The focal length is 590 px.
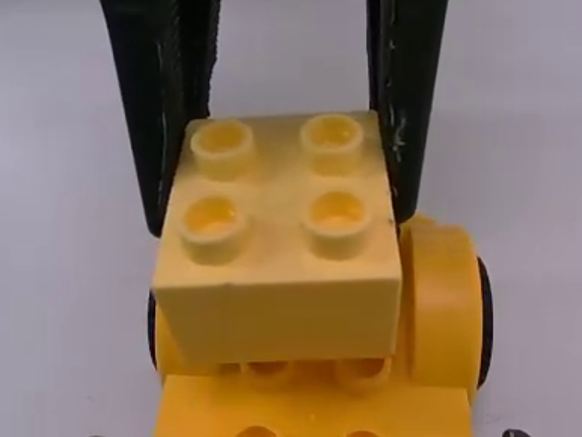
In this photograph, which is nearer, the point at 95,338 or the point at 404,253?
the point at 404,253

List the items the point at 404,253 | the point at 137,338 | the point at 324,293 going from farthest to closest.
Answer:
the point at 137,338
the point at 404,253
the point at 324,293

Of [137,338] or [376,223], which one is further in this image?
[137,338]

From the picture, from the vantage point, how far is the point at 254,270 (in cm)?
8.2

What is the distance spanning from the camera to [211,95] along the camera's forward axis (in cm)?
20.0

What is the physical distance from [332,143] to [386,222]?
19 mm

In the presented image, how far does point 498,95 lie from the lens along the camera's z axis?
0.637 ft

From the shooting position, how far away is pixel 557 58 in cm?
21.0

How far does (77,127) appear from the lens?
0.626 ft

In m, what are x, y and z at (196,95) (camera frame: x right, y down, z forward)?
(-0.018, -0.024, 0.117)

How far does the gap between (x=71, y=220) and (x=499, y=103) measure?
0.14 m

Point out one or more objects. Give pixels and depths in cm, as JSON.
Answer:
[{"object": "pale brick", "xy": [278, 314], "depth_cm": 8.5}]

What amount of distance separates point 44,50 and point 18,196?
8.4 centimetres

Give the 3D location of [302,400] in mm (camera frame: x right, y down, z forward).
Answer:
(2, 31, 98)

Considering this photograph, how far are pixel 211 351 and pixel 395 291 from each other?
30 millimetres

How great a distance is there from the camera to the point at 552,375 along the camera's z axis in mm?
120

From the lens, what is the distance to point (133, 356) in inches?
5.04

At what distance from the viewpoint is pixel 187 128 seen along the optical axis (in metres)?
0.10
